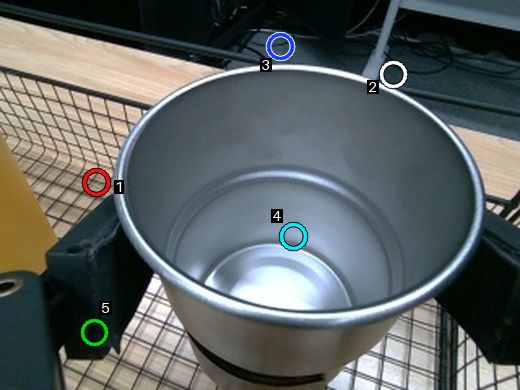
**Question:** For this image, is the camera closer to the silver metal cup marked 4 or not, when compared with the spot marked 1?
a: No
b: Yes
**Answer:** b

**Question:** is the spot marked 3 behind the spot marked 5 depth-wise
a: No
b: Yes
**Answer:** b

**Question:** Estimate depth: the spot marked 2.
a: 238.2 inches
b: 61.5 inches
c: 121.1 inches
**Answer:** b

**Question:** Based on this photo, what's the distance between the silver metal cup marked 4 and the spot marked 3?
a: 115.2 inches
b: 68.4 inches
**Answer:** b

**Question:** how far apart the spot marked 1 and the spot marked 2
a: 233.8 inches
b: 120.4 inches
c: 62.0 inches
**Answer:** c

